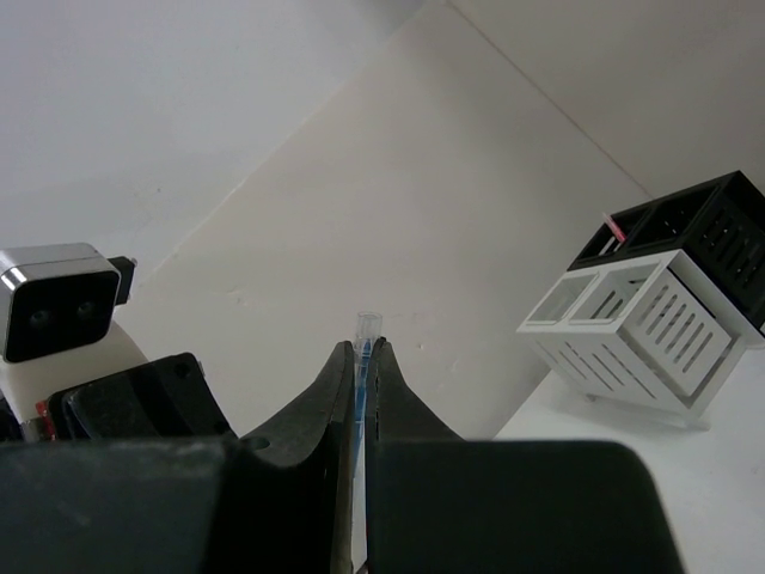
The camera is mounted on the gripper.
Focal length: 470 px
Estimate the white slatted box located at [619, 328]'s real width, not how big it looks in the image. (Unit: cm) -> roughly 19.6 centimetres
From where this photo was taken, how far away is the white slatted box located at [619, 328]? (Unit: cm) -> roughly 41.5 centimetres
